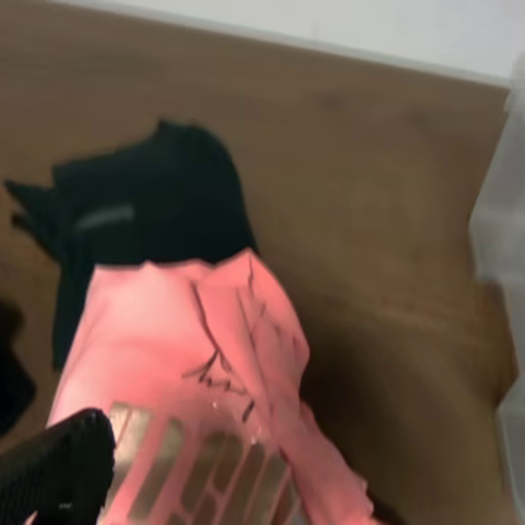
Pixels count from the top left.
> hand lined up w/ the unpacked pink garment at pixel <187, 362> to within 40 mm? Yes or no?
no
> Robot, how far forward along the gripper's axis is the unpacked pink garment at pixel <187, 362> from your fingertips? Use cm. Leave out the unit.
10.9
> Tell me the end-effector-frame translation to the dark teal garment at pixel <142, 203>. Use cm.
left: 12.4; down: 3.0; forward: 22.9
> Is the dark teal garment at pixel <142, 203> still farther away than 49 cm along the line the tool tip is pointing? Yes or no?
no
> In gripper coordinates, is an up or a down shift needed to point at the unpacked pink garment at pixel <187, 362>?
down
